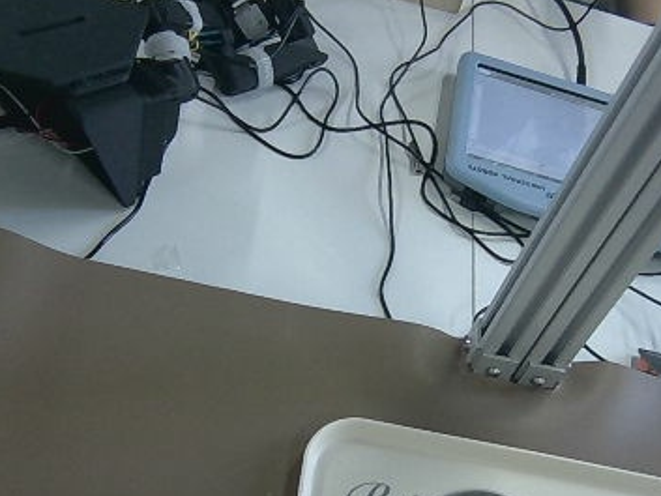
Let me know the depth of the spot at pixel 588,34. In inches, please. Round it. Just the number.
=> 45
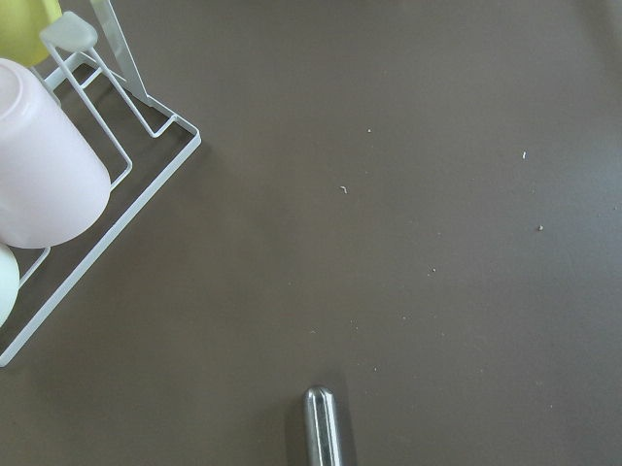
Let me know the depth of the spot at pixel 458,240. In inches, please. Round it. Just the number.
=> 15
